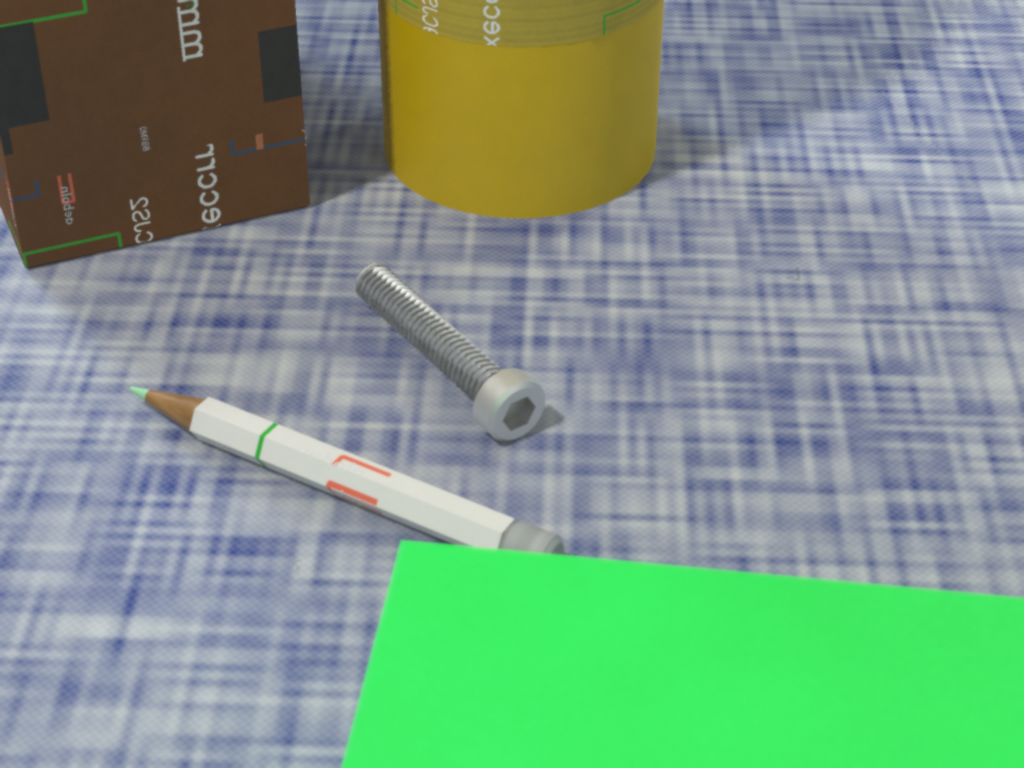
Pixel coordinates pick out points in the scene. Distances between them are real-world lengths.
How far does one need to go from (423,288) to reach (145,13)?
0.075 meters

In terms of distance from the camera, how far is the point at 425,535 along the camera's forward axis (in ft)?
1.047

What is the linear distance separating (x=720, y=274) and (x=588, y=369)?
4.2cm

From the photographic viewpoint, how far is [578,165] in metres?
0.391

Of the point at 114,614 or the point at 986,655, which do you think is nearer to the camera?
the point at 986,655

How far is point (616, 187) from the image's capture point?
40.1 centimetres

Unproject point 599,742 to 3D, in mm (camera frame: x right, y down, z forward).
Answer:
(9, 39, 205)

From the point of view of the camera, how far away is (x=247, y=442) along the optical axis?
329 mm

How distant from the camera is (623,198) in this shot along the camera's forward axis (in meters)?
0.402

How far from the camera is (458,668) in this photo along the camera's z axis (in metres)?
0.213

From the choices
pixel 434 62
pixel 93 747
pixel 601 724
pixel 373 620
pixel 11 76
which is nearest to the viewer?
pixel 601 724

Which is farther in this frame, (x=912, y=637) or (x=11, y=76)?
(x=11, y=76)

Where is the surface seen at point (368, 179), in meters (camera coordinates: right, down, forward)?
(-0.031, -0.044, 0.408)

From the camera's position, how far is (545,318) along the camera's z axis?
0.368 meters

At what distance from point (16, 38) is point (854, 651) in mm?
210

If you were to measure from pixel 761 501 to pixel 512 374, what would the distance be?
0.049 m

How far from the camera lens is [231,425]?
33.0 cm
